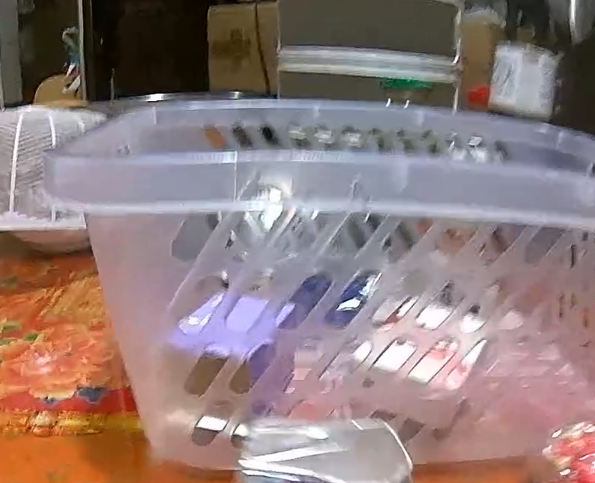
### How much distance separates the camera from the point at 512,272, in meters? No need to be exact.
Approximately 0.18 meters

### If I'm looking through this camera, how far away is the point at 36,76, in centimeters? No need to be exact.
Approximately 218 centimeters

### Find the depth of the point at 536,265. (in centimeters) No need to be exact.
Approximately 18 centimeters

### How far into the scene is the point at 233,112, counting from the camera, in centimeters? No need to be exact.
Approximately 32 centimeters

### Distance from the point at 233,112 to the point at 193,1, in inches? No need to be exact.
Approximately 47 inches

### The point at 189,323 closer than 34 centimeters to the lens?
Yep

